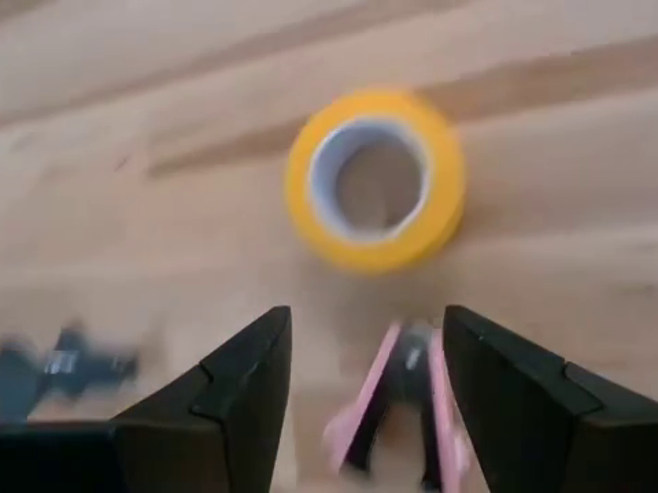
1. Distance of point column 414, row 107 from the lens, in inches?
About 5.9 inches from the camera.
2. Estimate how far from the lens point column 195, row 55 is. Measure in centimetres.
Looks like 21.3 centimetres.
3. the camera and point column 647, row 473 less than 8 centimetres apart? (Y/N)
Y
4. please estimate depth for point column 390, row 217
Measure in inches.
Close to 6.8 inches.
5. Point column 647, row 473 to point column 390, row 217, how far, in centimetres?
~13.2 centimetres
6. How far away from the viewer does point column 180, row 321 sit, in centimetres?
About 21.0 centimetres.
